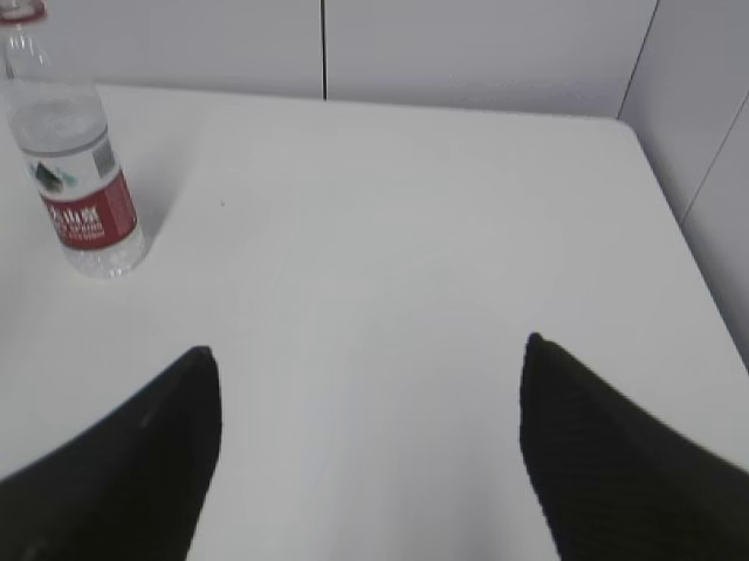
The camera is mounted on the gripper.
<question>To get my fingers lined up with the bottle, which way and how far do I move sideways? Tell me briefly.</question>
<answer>Probably 0.206 meters to the left.</answer>
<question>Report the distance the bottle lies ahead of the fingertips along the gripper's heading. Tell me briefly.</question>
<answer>0.299 meters.</answer>
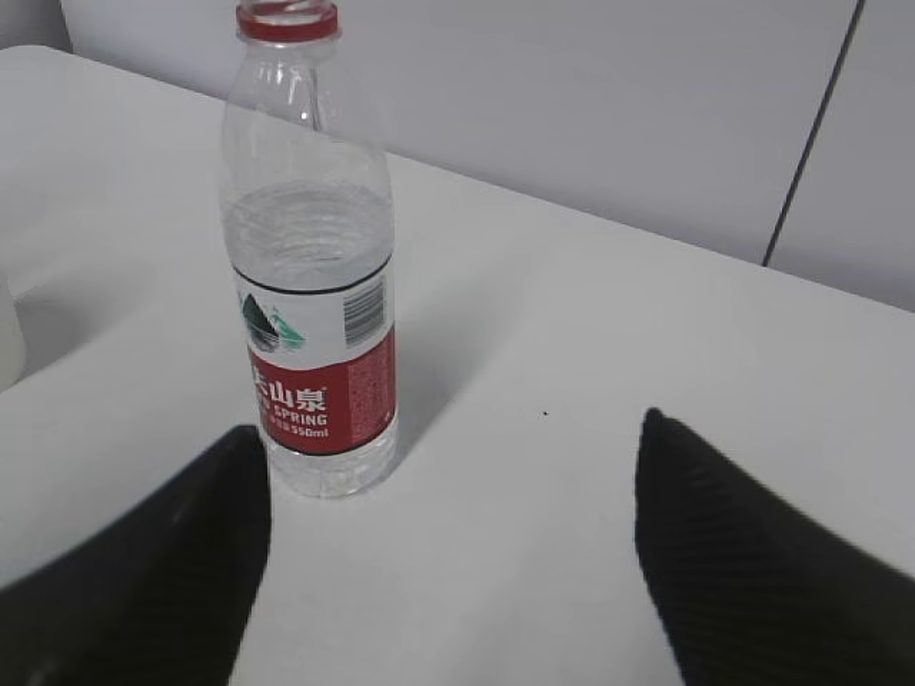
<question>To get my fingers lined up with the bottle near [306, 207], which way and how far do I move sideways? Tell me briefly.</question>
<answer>Probably 0.046 meters to the left.</answer>
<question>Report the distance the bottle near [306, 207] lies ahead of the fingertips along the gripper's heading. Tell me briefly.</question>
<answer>0.129 meters.</answer>
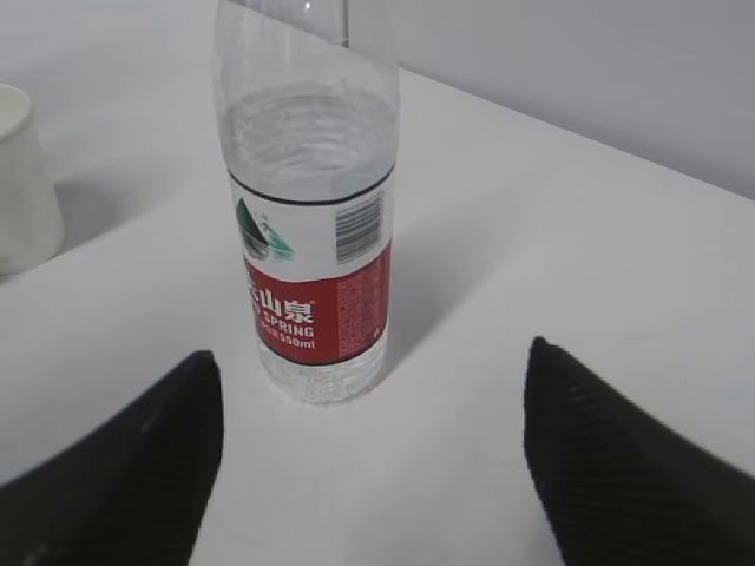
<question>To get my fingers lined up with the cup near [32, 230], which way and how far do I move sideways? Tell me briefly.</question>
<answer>Probably 0.187 meters to the left.</answer>
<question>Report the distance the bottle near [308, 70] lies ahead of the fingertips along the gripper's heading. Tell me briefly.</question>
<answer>0.077 meters.</answer>
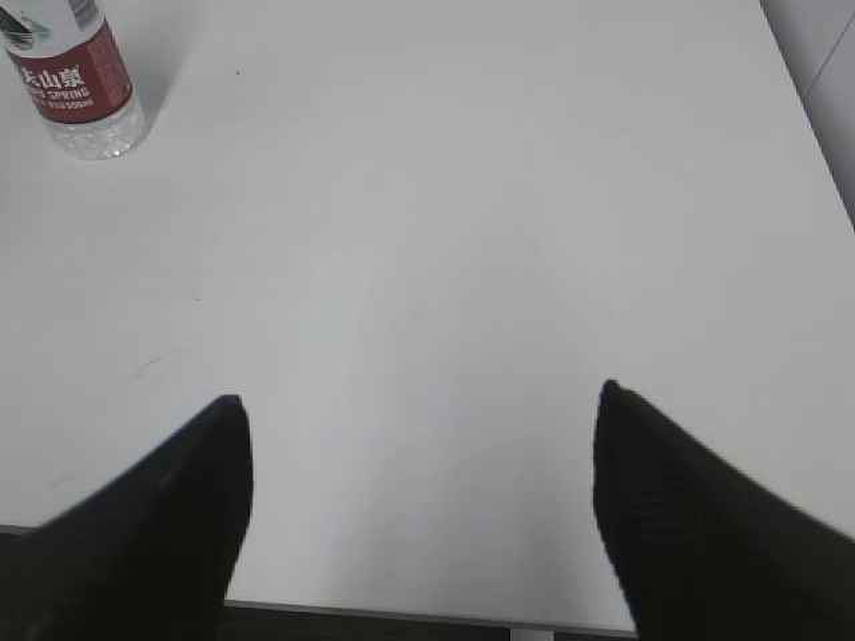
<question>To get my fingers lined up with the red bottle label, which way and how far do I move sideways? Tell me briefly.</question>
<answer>Probably 0.205 meters to the left.</answer>
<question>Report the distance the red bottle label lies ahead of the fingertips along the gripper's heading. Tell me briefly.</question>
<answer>0.327 meters.</answer>
